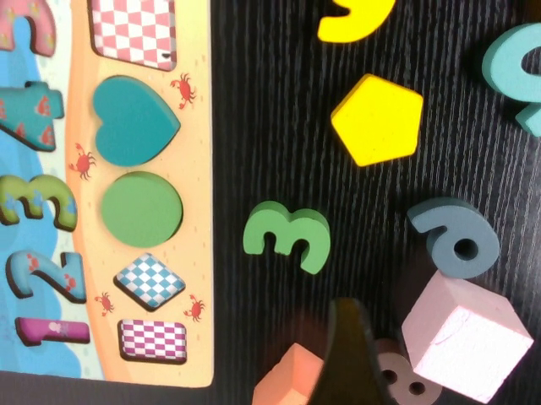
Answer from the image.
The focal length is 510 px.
the flat yellow pentagon near (378, 118) distance from the pink cube near (465, 333) (cm)	9.0
the spot at (199, 202) camera distance (cm)	22.4
sensor-to-grey-blue number near (456, 240) distance (cm)	21.1
the flat yellow pentagon near (378, 118) distance to camera (cm)	19.8
nearer item, the spot at (117, 299) vs the pink cube near (465, 333)	pink cube near (465, 333)
depth to the spot at (197, 30) (cm)	20.2
